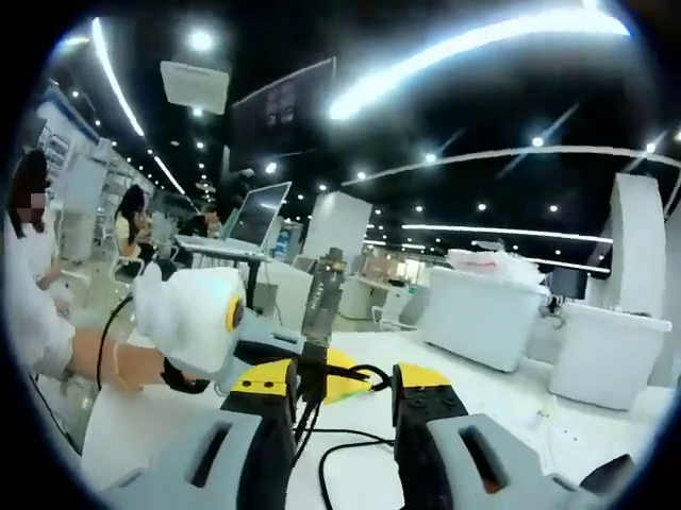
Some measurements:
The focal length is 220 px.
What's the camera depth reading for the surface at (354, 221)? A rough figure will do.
535 centimetres

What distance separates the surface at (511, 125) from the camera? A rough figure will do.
183 centimetres

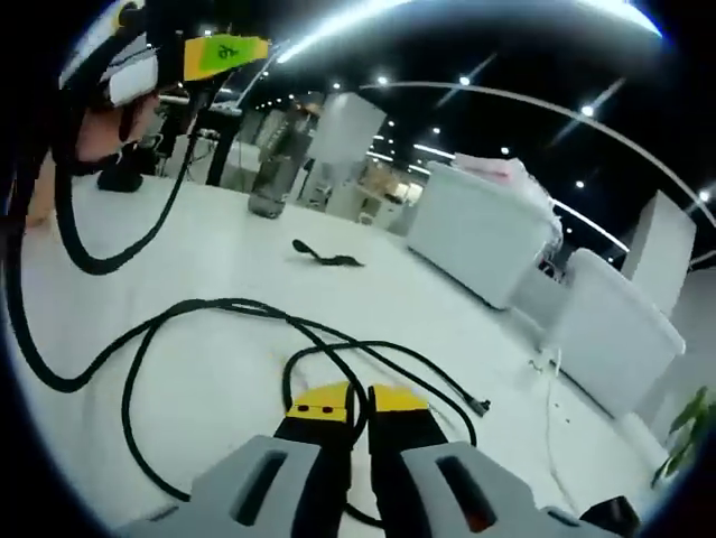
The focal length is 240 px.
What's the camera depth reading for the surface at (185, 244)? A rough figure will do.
21 centimetres

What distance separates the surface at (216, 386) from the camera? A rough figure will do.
11 centimetres

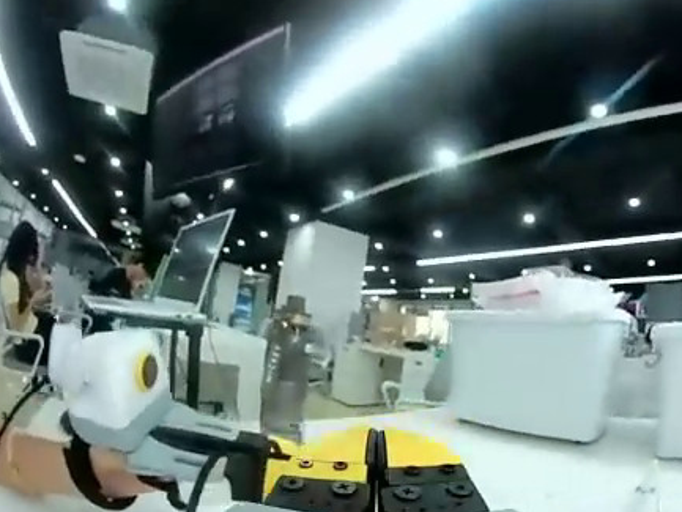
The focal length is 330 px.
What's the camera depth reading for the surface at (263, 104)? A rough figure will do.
69 centimetres

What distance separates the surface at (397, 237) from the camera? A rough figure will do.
554 centimetres

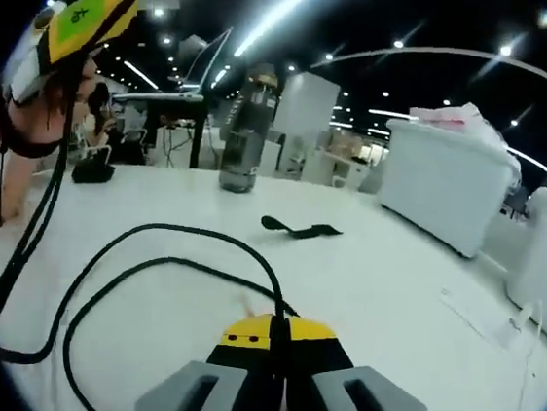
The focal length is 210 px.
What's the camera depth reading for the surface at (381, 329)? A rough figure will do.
13 centimetres

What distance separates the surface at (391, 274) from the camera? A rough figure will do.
22 centimetres

